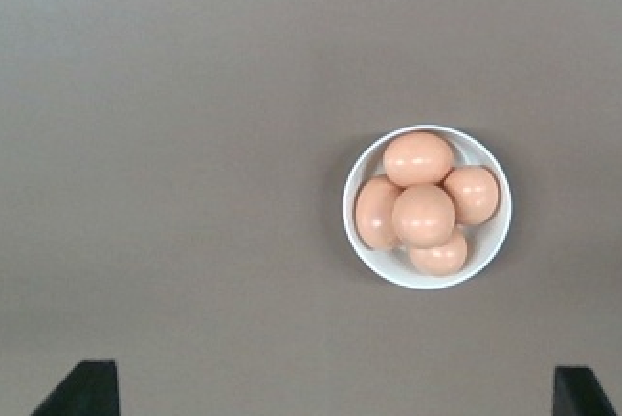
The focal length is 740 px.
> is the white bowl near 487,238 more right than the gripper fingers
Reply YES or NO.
YES
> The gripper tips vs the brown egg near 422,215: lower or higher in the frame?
lower
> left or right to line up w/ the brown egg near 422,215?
right
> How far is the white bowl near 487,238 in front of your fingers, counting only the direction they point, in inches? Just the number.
14.2
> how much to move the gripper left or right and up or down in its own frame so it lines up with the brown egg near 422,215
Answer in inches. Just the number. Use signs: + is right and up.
[1.4, -1.9]
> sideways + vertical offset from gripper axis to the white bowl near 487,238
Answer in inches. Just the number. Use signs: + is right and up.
[3.3, -2.9]
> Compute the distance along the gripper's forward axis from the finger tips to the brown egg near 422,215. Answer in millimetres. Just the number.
333
